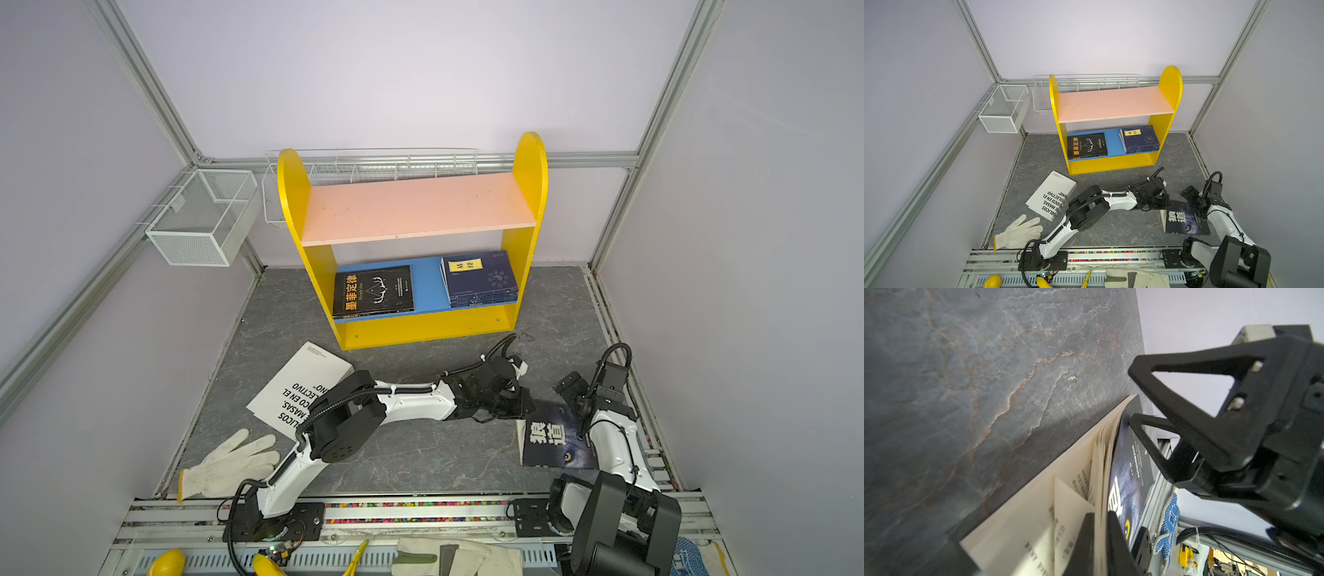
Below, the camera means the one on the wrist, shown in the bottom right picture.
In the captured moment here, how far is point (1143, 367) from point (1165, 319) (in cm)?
22.2

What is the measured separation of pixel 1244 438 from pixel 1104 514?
0.072 m

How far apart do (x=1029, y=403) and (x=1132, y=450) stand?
13.8 centimetres

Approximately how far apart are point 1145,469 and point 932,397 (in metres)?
0.231

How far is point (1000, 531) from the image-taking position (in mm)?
90

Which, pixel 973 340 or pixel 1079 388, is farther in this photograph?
pixel 1079 388

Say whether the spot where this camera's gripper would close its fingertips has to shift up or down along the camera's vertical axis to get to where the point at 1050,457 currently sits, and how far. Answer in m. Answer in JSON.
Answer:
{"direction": "up", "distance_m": 0.031}

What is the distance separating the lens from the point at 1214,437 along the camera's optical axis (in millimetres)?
71

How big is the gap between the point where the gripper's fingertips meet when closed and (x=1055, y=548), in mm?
36

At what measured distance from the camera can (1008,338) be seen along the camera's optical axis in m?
0.094

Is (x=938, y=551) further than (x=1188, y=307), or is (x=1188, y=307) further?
(x=1188, y=307)

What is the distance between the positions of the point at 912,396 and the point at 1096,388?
0.125 m

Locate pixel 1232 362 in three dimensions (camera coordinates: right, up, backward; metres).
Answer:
(0.073, 0.033, -0.087)

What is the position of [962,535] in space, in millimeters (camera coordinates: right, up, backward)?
(-66, -48, -79)

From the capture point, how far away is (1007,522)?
0.306 ft

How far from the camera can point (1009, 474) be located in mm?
96

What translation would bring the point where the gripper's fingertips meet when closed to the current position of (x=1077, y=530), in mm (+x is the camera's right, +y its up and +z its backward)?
(-10, -4, -1)

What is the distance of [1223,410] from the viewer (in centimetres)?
8.0

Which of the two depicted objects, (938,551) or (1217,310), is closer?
(938,551)

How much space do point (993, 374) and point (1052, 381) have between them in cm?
4.0

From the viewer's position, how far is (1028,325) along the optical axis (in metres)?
0.104

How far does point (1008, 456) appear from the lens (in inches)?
3.77

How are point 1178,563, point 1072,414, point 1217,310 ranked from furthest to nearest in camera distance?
1. point 1178,563
2. point 1217,310
3. point 1072,414

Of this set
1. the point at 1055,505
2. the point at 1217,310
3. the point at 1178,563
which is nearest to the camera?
the point at 1055,505

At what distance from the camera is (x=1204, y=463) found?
0.121 metres

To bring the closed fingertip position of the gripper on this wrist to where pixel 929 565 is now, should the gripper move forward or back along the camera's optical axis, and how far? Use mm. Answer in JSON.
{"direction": "back", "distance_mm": 24}

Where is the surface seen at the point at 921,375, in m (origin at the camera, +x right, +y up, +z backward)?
(-0.073, 0.021, -0.067)
